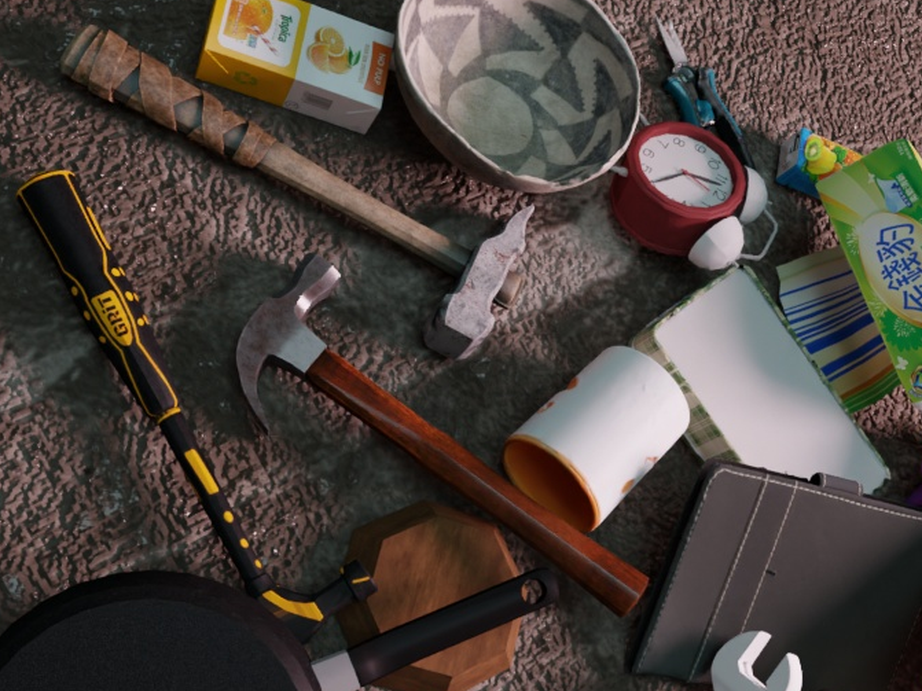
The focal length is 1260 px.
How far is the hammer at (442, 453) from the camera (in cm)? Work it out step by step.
Edges: (291, 287), (624, 614)
Real size parallel to the image plane ~ 29.5 cm
Apparent size = sqrt((624 - 291)**2 + (614 - 287)**2) = 467 px
Distance = focal length * real size / apparent size = 1260 * 29.5 / 467 = 79.6 cm
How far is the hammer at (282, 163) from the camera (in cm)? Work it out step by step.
Edges: (61, 61), (493, 321)
Real size parallel to the image plane ~ 32.9 cm
Apparent size = sqrt((493 - 61)**2 + (321 - 61)**2) = 504 px
Distance = focal length * real size / apparent size = 1260 * 32.9 / 504 = 82.2 cm
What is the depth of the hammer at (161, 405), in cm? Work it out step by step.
Edges: (18, 190), (331, 613)
Real size parallel to the image plane ~ 31.2 cm
Apparent size = sqrt((331 - 18)**2 + (613 - 190)**2) = 526 px
Distance = focal length * real size / apparent size = 1260 * 31.2 / 526 = 74.7 cm
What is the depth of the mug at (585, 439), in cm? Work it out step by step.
Edges: (534, 501), (666, 369)
Real size parallel to the image plane ~ 12.6 cm
Apparent size = sqrt((666 - 534)**2 + (501 - 369)**2) = 187 px
Distance = focal length * real size / apparent size = 1260 * 12.6 / 187 = 84.9 cm
